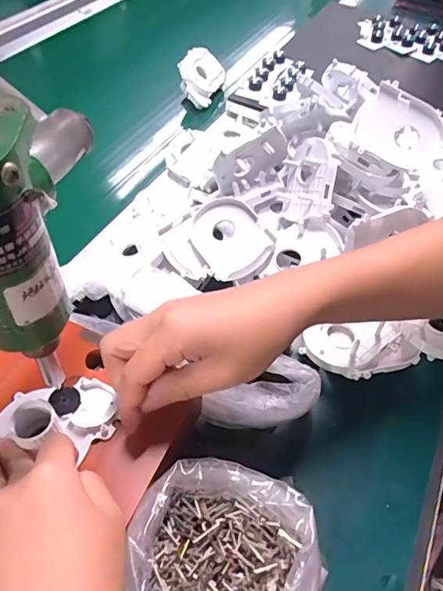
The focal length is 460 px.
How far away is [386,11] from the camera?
99.1 cm

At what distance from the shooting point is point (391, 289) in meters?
0.304

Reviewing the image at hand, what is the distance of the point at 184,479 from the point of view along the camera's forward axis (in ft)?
0.917

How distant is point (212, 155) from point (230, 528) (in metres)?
0.438

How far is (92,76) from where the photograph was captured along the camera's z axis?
5.188ft

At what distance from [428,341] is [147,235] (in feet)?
0.912

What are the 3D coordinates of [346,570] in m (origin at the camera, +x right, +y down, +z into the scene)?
(0.086, 0.187, 0.320)

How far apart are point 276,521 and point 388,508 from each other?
126 mm

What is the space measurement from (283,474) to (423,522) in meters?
0.106

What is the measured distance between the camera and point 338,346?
0.396 metres

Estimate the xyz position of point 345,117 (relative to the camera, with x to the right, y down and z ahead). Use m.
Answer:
(0.134, -0.192, 0.497)

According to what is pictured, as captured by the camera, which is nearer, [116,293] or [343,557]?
[343,557]

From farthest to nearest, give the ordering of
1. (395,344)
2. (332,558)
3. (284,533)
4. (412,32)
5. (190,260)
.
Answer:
1. (412,32)
2. (190,260)
3. (395,344)
4. (332,558)
5. (284,533)

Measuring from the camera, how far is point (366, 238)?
41.8 cm

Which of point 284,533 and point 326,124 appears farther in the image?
point 326,124

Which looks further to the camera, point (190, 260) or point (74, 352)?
point (190, 260)

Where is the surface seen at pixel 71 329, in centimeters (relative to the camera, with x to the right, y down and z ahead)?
(-11.2, 2.5, 34.5)

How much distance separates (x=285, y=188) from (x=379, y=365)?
0.207m

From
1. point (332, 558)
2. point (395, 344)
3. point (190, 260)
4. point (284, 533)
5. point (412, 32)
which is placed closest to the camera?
point (284, 533)

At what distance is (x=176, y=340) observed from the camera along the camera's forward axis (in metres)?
0.249

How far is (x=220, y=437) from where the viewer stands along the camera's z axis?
1.172 ft

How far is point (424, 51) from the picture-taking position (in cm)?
80.9

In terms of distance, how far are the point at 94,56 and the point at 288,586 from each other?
5.401 feet
